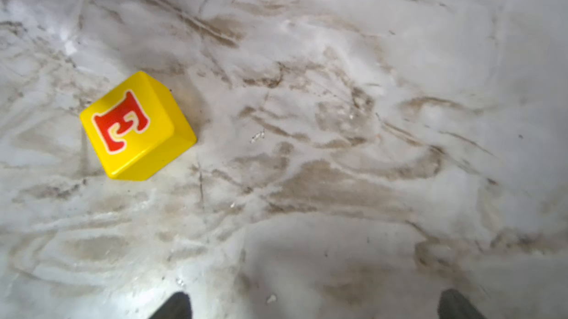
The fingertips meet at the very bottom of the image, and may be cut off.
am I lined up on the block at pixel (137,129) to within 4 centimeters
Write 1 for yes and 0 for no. 0
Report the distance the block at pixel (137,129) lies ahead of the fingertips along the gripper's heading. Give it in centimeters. The block at pixel (137,129) is 3.9 centimeters ahead.
